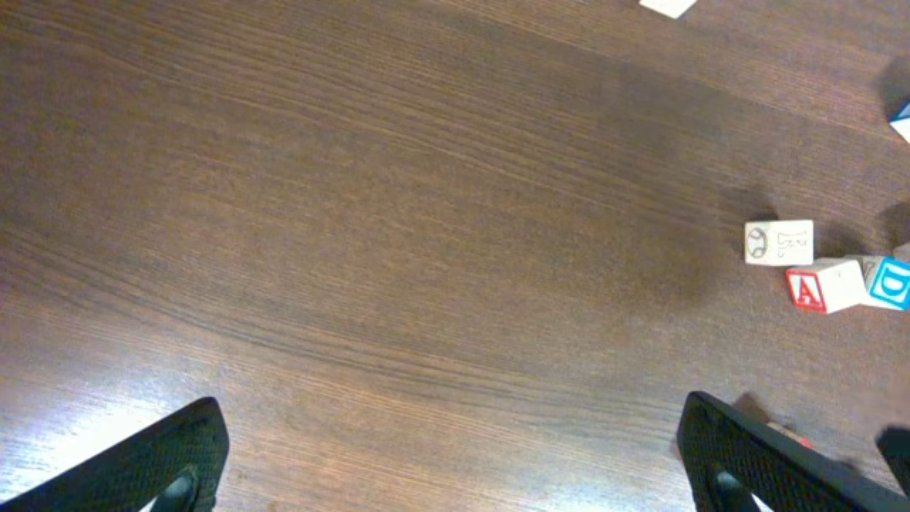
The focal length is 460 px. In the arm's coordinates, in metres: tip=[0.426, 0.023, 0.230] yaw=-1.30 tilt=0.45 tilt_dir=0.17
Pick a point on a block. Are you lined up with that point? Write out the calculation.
Block: at (778, 239)
Spot straight below the gripper: (438, 301)
Gap right in the image ≈ 0.232 m
Gap up in the image ≈ 0.044 m
Image right, in the arm's axes = (cos(yaw), sin(yaw)) = (cos(-1.30), sin(-1.30)) = (0.267, -0.964)
Image up, in the arm's axes = (-sin(yaw), cos(yaw)) = (0.964, 0.267)
Move = gap right · image right + gap up · image up = 0.232 · (0.267, -0.964) + 0.044 · (0.964, 0.267) = (0.104, -0.212) m
New position = tip + move = (0.426, 0.023) + (0.104, -0.212) = (0.530, -0.189) m
Length of the move = √(0.104² + (-0.212)²) = 0.236 m
Lined up (within 0.02 m)? 0.236 ≥ 0.02, so no
